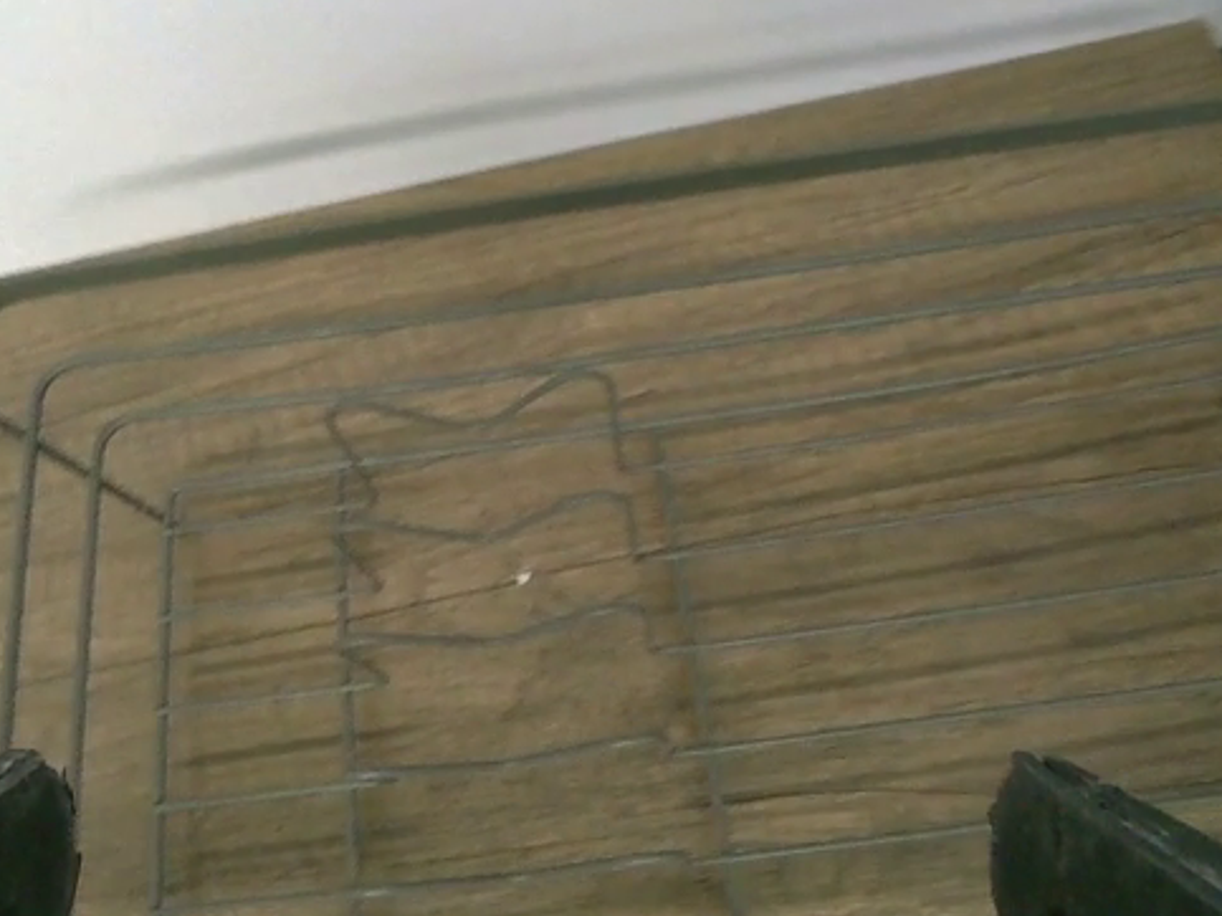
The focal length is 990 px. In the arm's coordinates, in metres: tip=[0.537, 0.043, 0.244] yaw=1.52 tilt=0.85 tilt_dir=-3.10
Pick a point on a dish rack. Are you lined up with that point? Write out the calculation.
Dish rack: pixel (535, 661)
Where the gripper would land if lowered straight down: (605, 861)
Error right in the image ≈ -0.021 m
Error up in the image ≈ 0.061 m
Image right, in the arm's axes = (cos(yaw), sin(yaw)) = (cos(1.52), sin(1.52)) = (0.051, 0.999)
Image up, in the arm's axes = (-sin(yaw), cos(yaw)) = (-0.999, 0.051)
Move = error right × image right + error up × image up = -0.021 × (0.051, 0.999) + 0.061 × (-0.999, 0.051) = (-0.062, -0.018) m
New position = tip + move = (0.537, 0.043) + (-0.062, -0.018) = (0.475, 0.025) m
Distance to move = √((-0.062)² + (-0.018)²) = 0.065 m
Lined up (within 0.02 m)? 0.065 ≥ 0.02, so no
